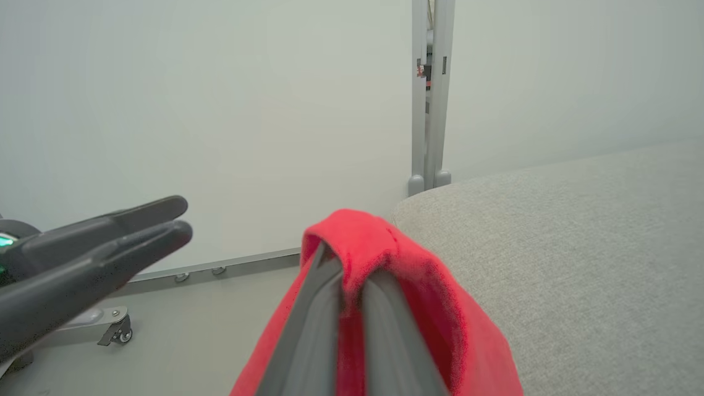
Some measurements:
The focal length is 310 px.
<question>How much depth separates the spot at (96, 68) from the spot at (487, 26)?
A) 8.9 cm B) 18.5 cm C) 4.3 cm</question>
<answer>A</answer>
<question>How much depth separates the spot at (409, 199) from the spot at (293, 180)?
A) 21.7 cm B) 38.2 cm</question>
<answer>A</answer>
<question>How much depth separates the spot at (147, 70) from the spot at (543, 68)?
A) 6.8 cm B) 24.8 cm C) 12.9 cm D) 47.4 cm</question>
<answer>C</answer>
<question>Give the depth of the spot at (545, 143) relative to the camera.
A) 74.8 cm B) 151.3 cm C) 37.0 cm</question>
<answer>A</answer>
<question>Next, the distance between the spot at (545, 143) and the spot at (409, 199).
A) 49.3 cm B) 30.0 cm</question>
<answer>A</answer>
